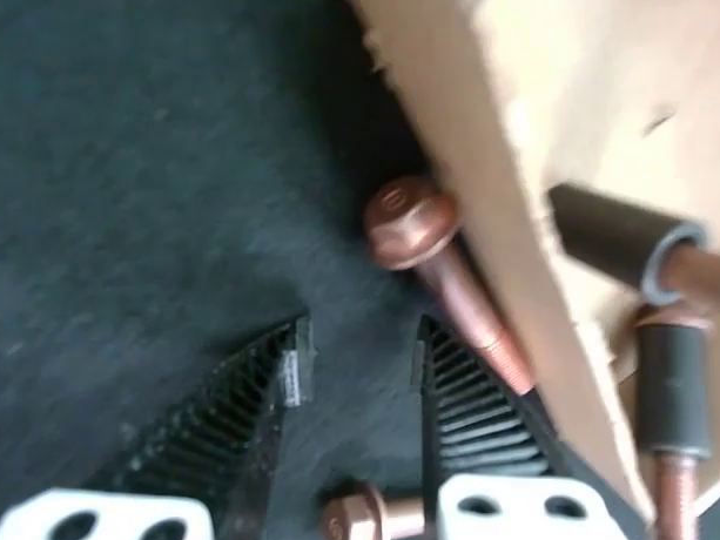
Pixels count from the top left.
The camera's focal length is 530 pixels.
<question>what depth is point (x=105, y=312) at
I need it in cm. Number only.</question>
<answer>10.7</answer>
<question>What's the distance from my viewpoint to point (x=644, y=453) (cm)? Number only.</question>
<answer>13.8</answer>
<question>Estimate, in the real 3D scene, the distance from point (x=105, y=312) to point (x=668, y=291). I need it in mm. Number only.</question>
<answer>113</answer>
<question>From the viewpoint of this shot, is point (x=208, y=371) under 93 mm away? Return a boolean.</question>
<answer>False</answer>
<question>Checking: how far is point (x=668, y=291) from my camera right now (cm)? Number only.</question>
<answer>10.6</answer>
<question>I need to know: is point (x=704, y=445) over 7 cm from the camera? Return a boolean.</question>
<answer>True</answer>
